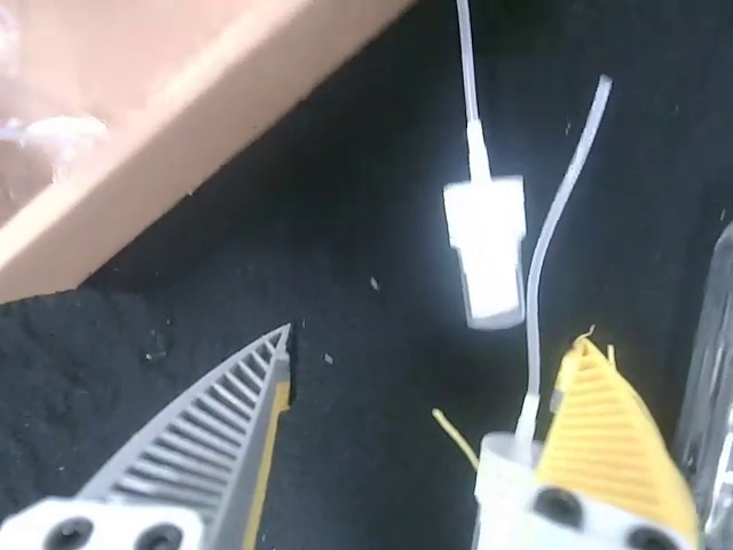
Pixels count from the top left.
Measure the straight-line distance from the black worktop near column 344, row 264 to the point at column 533, row 363. Use centimetres. Leave out the unit.
7.2
Please tell me the depth of the point at column 79, row 270 as seen from the camera. Use centimetres. Leave out the unit.
17.1
What depth would a depth sensor at the camera report for the black worktop near column 344, row 264? Use centimetres. Leave out the unit.
17.9
How far are the point at column 213, row 31 and the point at column 638, row 480 from each other? Use centimetres. Leave out the unit.
18.1
Quick one: depth of the point at column 213, row 31? Use centimetres. Leave out the unit.
18.3
i need the depth for the point at column 700, row 402
Use centimetres. Leave out the unit.
17.0
Which object, the point at column 107, row 408 or the point at column 638, row 480, has more distance to the camera?
point at column 107, row 408
